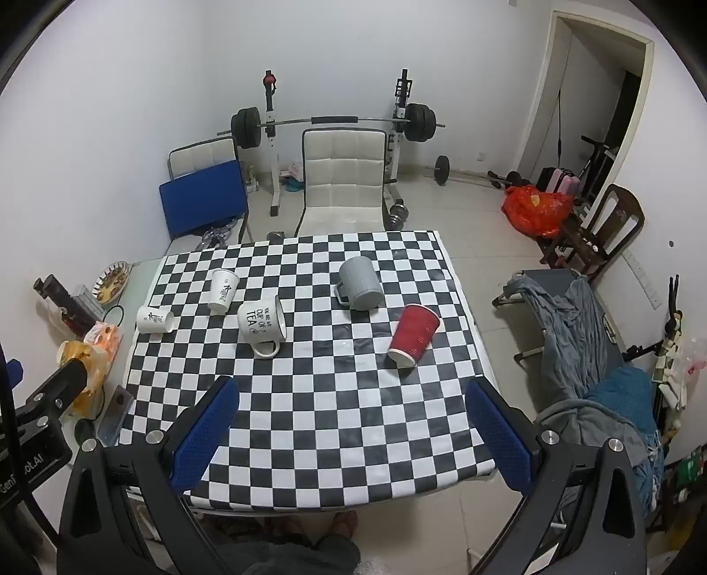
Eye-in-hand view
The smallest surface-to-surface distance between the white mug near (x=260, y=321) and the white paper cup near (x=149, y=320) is 216 mm.
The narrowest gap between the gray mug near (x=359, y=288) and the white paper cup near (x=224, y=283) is 241 mm.
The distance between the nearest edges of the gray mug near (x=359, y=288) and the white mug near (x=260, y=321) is 135 mm.
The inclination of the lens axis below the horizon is 52 degrees.
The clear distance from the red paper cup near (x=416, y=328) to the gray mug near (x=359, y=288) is 58 mm.
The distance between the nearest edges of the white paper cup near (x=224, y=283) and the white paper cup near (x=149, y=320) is 110 mm.
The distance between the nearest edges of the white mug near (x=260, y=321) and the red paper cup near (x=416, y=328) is 206 mm.
